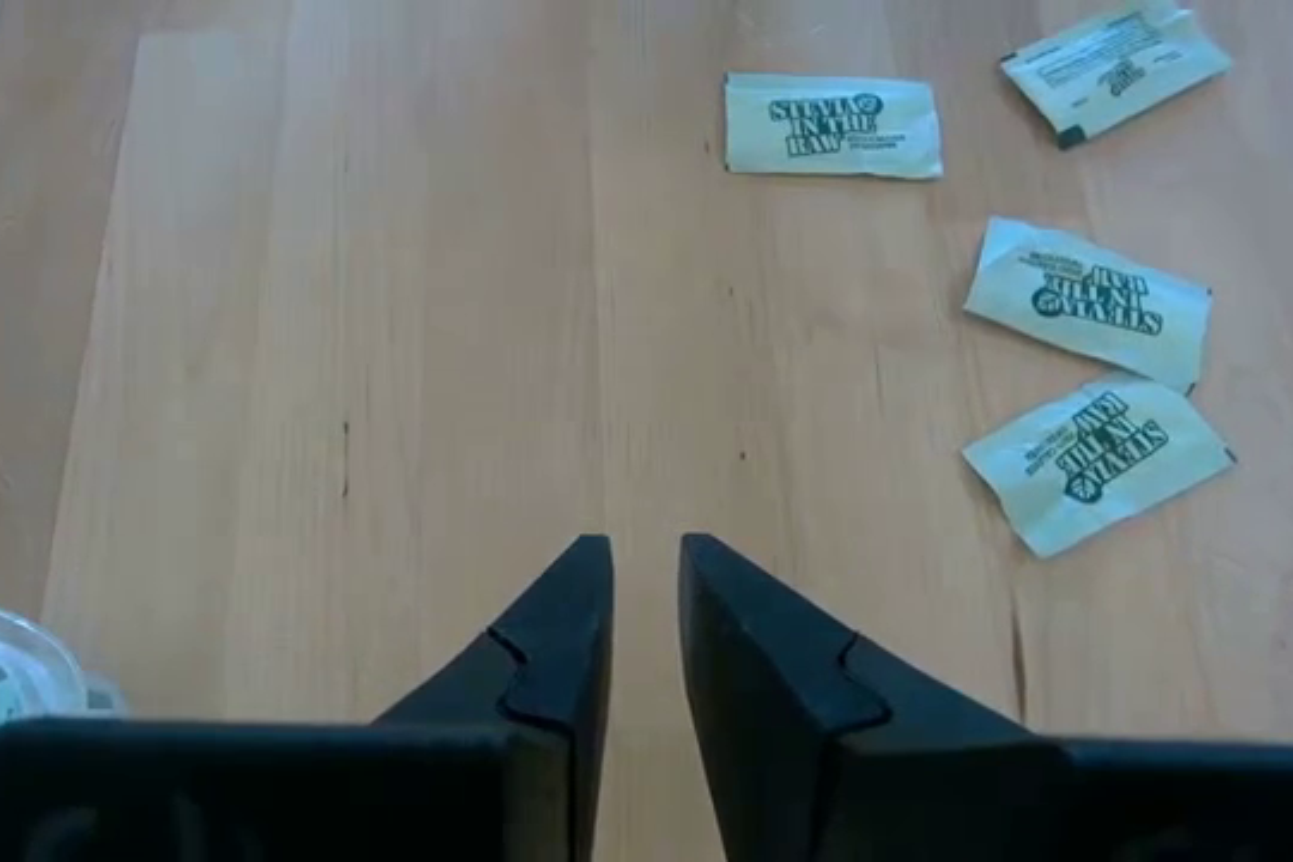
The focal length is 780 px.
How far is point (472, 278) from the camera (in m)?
0.216
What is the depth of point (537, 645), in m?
0.072
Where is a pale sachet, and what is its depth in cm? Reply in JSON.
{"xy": [810, 123], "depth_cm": 22.9}
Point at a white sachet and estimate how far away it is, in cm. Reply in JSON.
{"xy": [1059, 288], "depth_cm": 21.1}
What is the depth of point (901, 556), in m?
0.191
